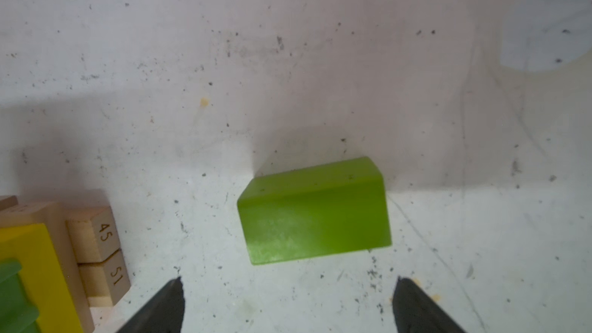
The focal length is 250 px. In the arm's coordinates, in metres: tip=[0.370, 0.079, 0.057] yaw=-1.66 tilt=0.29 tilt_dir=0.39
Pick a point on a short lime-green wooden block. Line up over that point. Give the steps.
Short lime-green wooden block: at (314, 211)
Where the gripper would land: (291, 264)
Offset right in the picture ≈ 0.009 m
Offset up in the picture ≈ 0.023 m
Picture right, in the arm's axes = (cos(yaw), sin(yaw)) = (cos(-1.66), sin(-1.66)) = (-0.089, -0.996)
Picture up, in the arm's axes = (-sin(yaw), cos(yaw)) = (0.996, -0.089)
Move = offset right · picture right + offset up · picture up = 0.009 · (-0.089, -0.996) + 0.023 · (0.996, -0.089) = (0.022, -0.011) m
Goal = tip + move = (0.370, 0.079) + (0.022, -0.011) = (0.392, 0.068) m
Distance to move = √(0.022² + (-0.011)²) = 0.025 m
Lined up before the move (within 0.02 m)? 0.025 ≥ 0.02, so no
